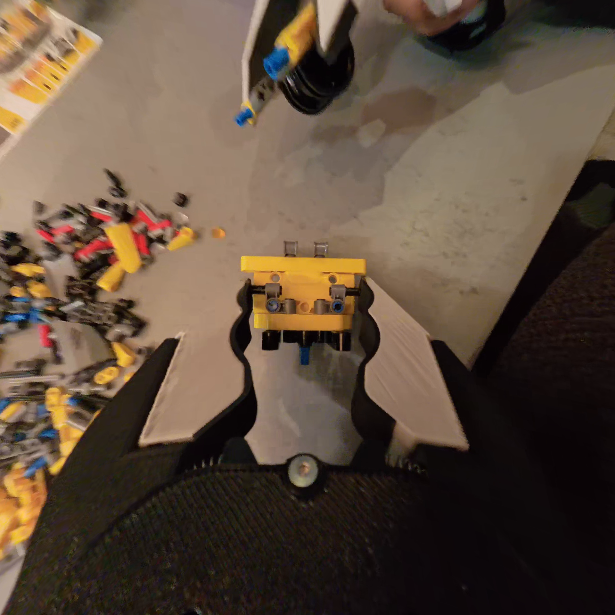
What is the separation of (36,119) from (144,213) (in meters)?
0.15

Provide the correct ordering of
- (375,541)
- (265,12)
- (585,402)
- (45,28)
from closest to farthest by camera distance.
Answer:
1. (375,541)
2. (585,402)
3. (265,12)
4. (45,28)

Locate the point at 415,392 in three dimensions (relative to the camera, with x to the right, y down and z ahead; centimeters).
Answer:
(3.1, 2.4, 7.3)

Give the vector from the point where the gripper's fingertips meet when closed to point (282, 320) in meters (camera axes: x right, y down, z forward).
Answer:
(-0.013, 0.021, -0.025)

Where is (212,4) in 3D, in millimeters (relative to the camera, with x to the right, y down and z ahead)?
(-82, -262, 223)

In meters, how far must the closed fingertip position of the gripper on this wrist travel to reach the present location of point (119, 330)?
0.13

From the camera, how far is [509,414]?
13.0 cm

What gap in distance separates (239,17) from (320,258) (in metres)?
0.24

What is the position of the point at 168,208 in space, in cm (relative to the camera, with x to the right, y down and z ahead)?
(-10.6, -7.5, 19.5)

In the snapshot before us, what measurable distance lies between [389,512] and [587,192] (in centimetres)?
22.3

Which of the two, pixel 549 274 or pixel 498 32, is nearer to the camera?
pixel 549 274

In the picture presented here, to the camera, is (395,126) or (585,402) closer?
(585,402)

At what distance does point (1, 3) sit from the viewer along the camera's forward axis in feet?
0.85

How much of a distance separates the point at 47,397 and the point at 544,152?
0.37 m

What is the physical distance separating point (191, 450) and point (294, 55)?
12.7cm

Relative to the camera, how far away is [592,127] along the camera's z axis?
6.48 inches

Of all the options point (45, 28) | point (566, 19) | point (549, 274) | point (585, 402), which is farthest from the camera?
point (45, 28)

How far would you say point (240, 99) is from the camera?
8.02 inches

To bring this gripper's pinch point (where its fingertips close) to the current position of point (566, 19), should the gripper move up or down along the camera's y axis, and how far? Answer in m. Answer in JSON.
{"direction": "up", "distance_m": 0.186}

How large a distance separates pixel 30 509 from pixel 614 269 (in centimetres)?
34.1

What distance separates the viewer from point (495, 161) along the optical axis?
16.9cm

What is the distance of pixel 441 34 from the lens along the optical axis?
17.6 centimetres

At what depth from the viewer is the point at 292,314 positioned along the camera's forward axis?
127 mm

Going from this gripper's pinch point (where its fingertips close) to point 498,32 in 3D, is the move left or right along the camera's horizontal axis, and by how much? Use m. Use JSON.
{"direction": "right", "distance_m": 0.137}

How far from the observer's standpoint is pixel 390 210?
0.568ft

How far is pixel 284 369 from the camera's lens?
0.538 ft

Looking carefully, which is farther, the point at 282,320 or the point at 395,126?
the point at 395,126
